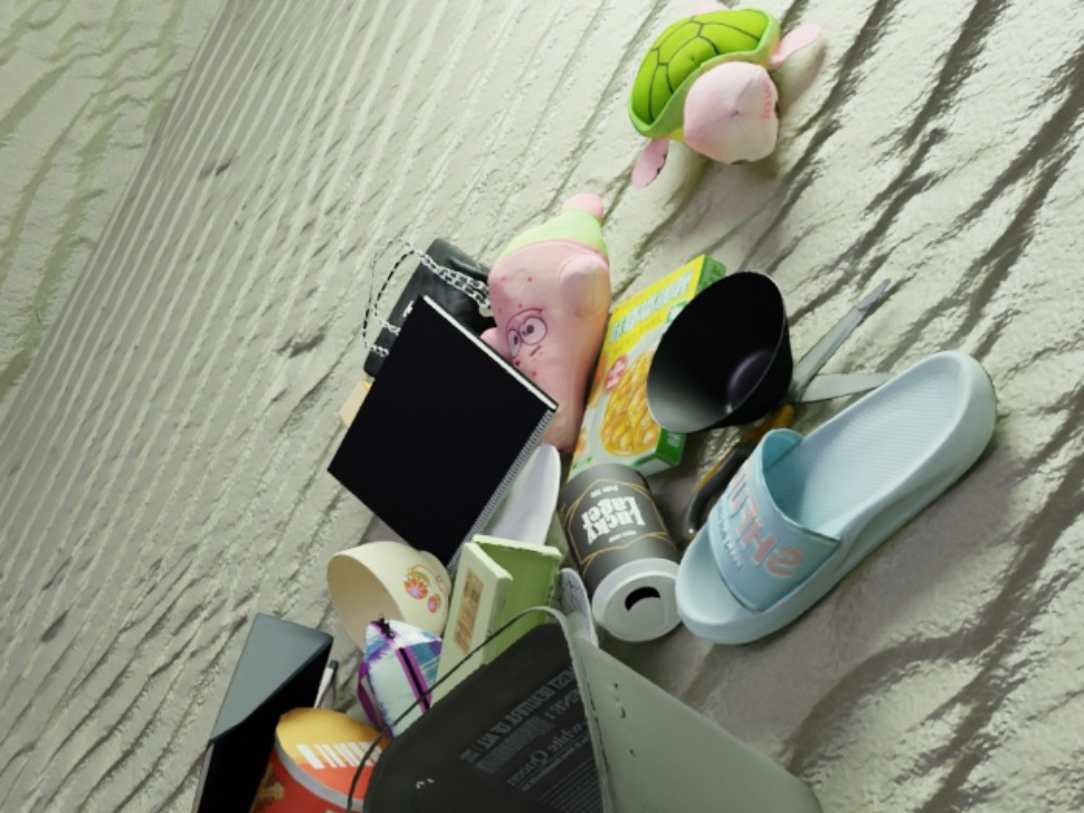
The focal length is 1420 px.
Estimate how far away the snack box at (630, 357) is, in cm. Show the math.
Edges: (704, 254), (649, 476)
Actual size ~ 17.8 cm
Apparent size = sqrt((704 - 649)**2 + (476 - 254)**2) = 229 px
Distance from the camera = focal length * actual size / apparent size = 1420 * 17.8 / 229 = 110.4 cm
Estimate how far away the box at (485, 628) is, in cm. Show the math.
Edges: (481, 536), (446, 707)
Actual size ~ 12.6 cm
Apparent size = sqrt((481 - 446)**2 + (707 - 536)**2) = 175 px
Distance from the camera = focal length * actual size / apparent size = 1420 * 12.6 / 175 = 102.2 cm
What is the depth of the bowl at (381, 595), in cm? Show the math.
Edges: (327, 588), (449, 588)
Actual size ~ 10.6 cm
Apparent size = 449 - 327 = 122 px
Distance from the camera = focal length * actual size / apparent size = 1420 * 10.6 / 122 = 123.4 cm
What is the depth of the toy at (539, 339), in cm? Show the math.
Edges: (587, 193), (564, 454)
Actual size ~ 22.2 cm
Apparent size = sqrt((587 - 564)**2 + (454 - 193)**2) = 262 px
Distance from the camera = focal length * actual size / apparent size = 1420 * 22.2 / 262 = 120.3 cm
